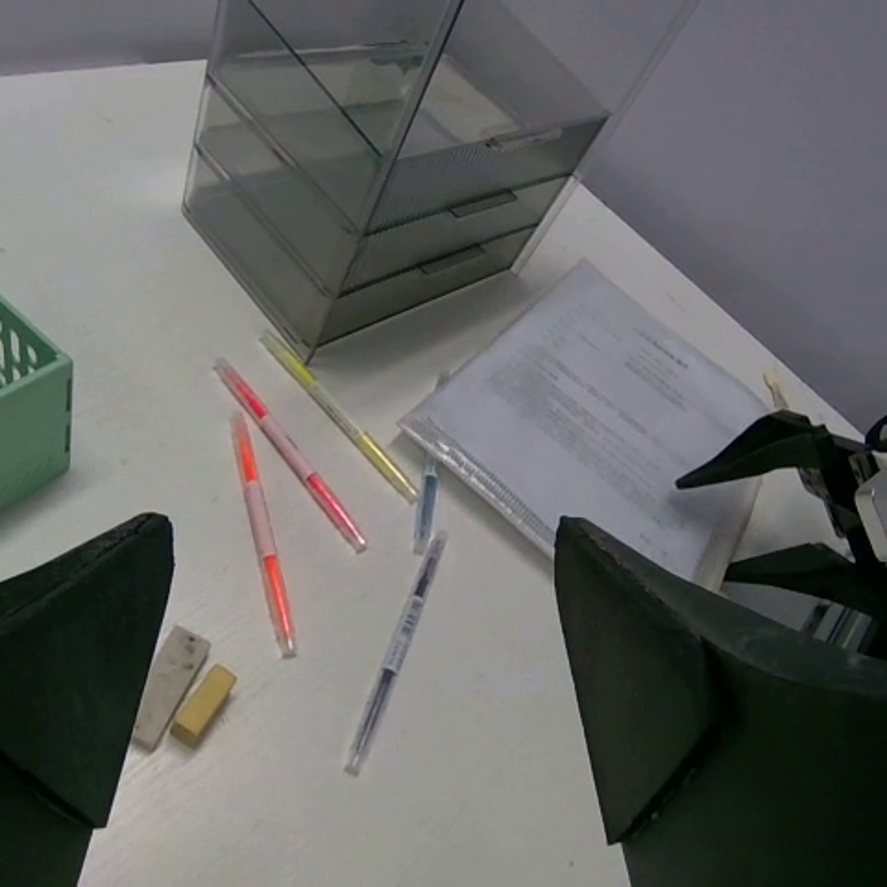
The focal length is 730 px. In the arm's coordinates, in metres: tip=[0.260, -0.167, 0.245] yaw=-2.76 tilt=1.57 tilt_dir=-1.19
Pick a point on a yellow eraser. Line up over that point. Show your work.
Yellow eraser: pixel (200, 710)
Going straight down, the gripper lands at: (185, 799)
Offset right in the picture ≈ -0.002 m
Offset up in the picture ≈ 0.033 m
Picture right, in the arm's axes = (cos(yaw), sin(yaw)) = (cos(-2.76), sin(-2.76)) = (-0.928, -0.372)
Picture up, in the arm's axes = (-sin(yaw), cos(yaw)) = (0.372, -0.928)
Move = offset right · picture right + offset up · picture up = -0.002 · (-0.928, -0.372) + 0.033 · (0.372, -0.928) = (0.014, -0.030) m
Target = tip + move = (0.260, -0.167) + (0.014, -0.030) = (0.274, -0.197) m
Distance to move = √(0.014² + (-0.030)²) = 0.033 m
Lined up before moving (within 0.02 m)? 0.033 ≥ 0.02, so no
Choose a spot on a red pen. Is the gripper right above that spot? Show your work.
Red pen: pixel (233, 379)
Going straight down, the gripper lands at: (185, 799)
Offset right in the picture ≈ -0.014 m (measured parallel to the ground, though from here the point appears right of the landing spot)
Offset up in the picture ≈ 0.246 m
Picture right, in the arm's axes = (cos(yaw), sin(yaw)) = (cos(-2.76), sin(-2.76)) = (-0.928, -0.372)
Picture up, in the arm's axes = (-sin(yaw), cos(yaw)) = (0.372, -0.928)
Move = offset right · picture right + offset up · picture up = -0.014 · (-0.928, -0.372) + 0.246 · (0.372, -0.928) = (0.105, -0.223) m
Target = tip + move = (0.260, -0.167) + (0.105, -0.223) = (0.365, -0.390) m
Distance to move = √(0.105² + (-0.223)²) = 0.246 m
Lined up (within 0.02 m)? 0.246 ≥ 0.02, so no
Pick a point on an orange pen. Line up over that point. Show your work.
Orange pen: pixel (248, 472)
Going straight down, the gripper lands at: (185, 799)
Offset right in the picture ≈ 0.003 m
Offset up in the picture ≈ 0.178 m
Picture right, in the arm's axes = (cos(yaw), sin(yaw)) = (cos(-2.76), sin(-2.76)) = (-0.928, -0.372)
Picture up, in the arm's axes = (-sin(yaw), cos(yaw)) = (0.372, -0.928)
Move = offset right · picture right + offset up · picture up = 0.003 · (-0.928, -0.372) + 0.178 · (0.372, -0.928) = (0.063, -0.166) m
Target = tip + move = (0.260, -0.167) + (0.063, -0.166) = (0.323, -0.333) m
Distance to move = √(0.063² + (-0.166)²) = 0.178 m
Lined up before moving (within 0.02 m)? 0.178 ≥ 0.02, so no
